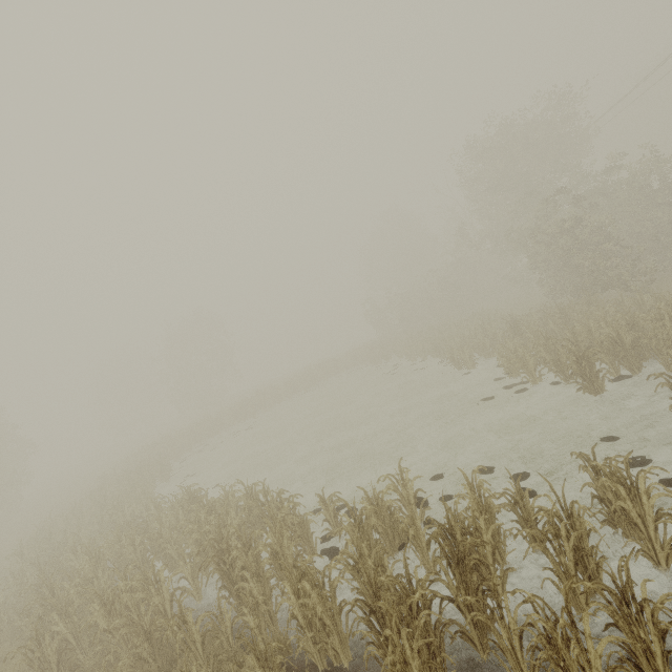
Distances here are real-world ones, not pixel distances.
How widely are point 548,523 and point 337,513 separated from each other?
5191mm

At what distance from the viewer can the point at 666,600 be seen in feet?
11.4

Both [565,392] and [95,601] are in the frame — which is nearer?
[95,601]

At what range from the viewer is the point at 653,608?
11.5ft

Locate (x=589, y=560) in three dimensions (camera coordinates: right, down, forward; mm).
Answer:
(3768, 3331, 4992)

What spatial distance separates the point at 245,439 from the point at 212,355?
21083 millimetres

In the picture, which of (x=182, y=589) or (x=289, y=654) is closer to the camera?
(x=289, y=654)

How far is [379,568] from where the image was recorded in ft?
19.5

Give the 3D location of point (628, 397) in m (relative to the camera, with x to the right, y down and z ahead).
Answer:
(8.70, 1.83, 10.00)

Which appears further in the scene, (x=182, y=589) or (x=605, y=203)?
(x=605, y=203)

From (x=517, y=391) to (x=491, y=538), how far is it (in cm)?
806

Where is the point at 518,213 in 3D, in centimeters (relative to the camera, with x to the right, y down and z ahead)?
(1328, -892, 2450)

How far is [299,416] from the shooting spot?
25.4 m

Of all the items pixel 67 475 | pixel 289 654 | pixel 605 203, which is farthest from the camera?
pixel 67 475

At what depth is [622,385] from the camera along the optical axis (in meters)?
10.7

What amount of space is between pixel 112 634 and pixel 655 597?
33.1 feet

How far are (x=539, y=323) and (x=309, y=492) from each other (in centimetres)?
1359

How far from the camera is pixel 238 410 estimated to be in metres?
31.3

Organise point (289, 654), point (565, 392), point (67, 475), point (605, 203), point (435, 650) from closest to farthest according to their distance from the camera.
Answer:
point (435, 650)
point (289, 654)
point (565, 392)
point (605, 203)
point (67, 475)
